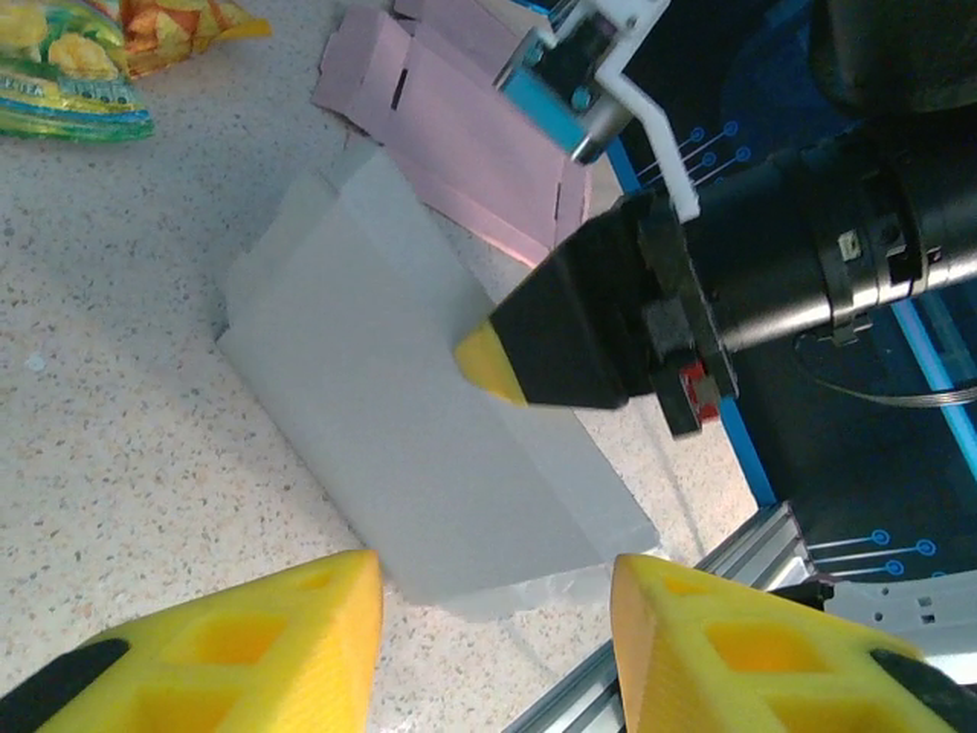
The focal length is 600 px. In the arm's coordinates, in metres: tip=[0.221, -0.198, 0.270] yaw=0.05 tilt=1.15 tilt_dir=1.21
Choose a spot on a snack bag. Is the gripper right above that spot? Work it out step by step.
Snack bag: pixel (61, 77)
Where the gripper would land: (118, 656)
Gap right in the image ≈ -0.113 m
Gap up in the image ≈ 0.270 m
Image right, in the arm's axes = (cos(yaw), sin(yaw)) = (cos(0.05), sin(0.05)) = (0.999, 0.050)
Image up, in the arm's axes = (-sin(yaw), cos(yaw)) = (-0.050, 0.999)
Move = gap right · image right + gap up · image up = -0.113 · (0.999, 0.050) + 0.270 · (-0.050, 0.999) = (-0.126, 0.264) m
Goal = tip + move = (0.221, -0.198) + (-0.126, 0.264) = (0.095, 0.066) m
Length of the move = √((-0.126)² + 0.264²) = 0.293 m
Lined up (within 0.02 m)? 0.293 ≥ 0.02, so no
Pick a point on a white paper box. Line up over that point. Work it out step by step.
White paper box: pixel (397, 443)
Where the gripper would land: (118, 656)
Gap right in the image ≈ 0.074 m
Gap up in the image ≈ 0.092 m
Image right, in the arm's axes = (cos(yaw), sin(yaw)) = (cos(0.05), sin(0.05)) = (0.999, 0.050)
Image up, in the arm's axes = (-sin(yaw), cos(yaw)) = (-0.050, 0.999)
Move = gap right · image right + gap up · image up = 0.074 · (0.999, 0.050) + 0.092 · (-0.050, 0.999) = (0.069, 0.096) m
Goal = tip + move = (0.221, -0.198) + (0.069, 0.096) = (0.290, -0.102) m
Length of the move = √(0.069² + 0.096²) = 0.118 m
Lined up already (within 0.02 m)? 0.118 ≥ 0.02, so no
